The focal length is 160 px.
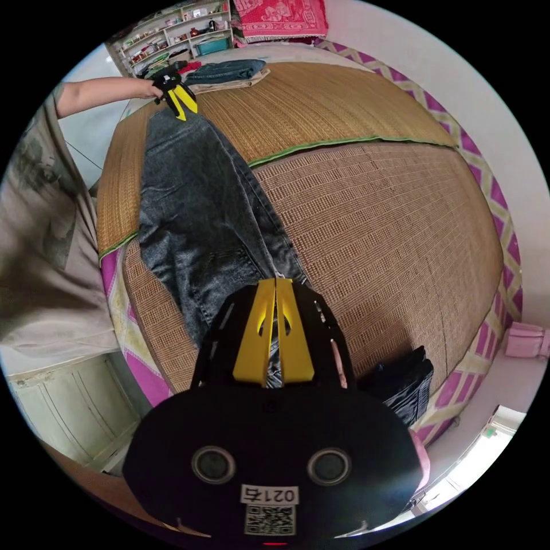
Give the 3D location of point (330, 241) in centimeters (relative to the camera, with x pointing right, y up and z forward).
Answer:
(13.0, 9.8, 37.9)

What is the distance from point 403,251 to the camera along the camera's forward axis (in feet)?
1.266

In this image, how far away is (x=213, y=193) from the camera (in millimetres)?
361

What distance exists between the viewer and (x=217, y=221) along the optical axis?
0.361m

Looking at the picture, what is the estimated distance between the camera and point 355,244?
38.0 centimetres

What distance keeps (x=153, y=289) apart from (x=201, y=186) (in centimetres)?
30.2

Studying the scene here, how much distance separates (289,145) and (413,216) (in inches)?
17.80

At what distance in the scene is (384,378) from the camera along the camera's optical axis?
0.317 metres

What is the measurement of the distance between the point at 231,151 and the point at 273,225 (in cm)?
27.3

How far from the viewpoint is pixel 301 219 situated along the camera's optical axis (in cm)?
37.7

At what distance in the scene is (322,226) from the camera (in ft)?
1.248

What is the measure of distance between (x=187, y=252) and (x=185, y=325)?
0.566 ft

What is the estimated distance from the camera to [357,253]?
0.379 m

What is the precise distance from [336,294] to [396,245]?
0.798 ft

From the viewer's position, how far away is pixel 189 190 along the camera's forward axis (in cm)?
35.9

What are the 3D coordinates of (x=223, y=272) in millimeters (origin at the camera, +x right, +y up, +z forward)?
(-118, 19, 344)

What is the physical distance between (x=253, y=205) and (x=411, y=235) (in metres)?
0.473

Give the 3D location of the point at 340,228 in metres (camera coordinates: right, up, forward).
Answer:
(0.159, 0.135, 0.381)
